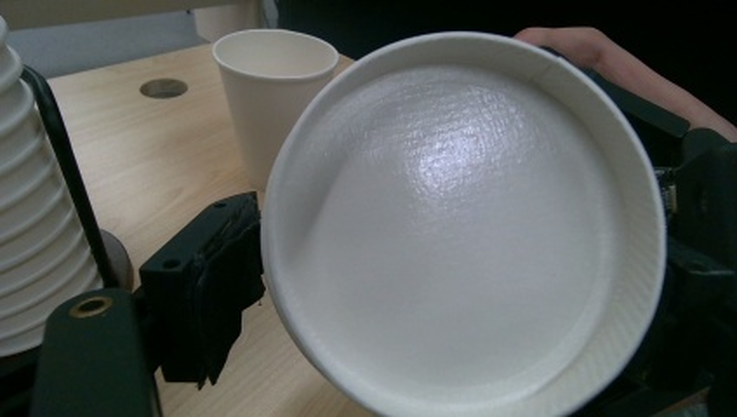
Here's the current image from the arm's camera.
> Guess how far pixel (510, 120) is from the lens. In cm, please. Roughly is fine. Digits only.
8
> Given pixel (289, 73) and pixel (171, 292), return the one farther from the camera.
pixel (289, 73)
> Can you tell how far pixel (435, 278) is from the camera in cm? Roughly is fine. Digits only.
8
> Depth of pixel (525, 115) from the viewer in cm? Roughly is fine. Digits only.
8
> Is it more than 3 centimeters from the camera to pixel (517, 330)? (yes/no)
yes
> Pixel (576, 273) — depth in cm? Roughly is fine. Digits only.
8
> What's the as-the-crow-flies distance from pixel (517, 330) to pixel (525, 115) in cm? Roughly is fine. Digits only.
5
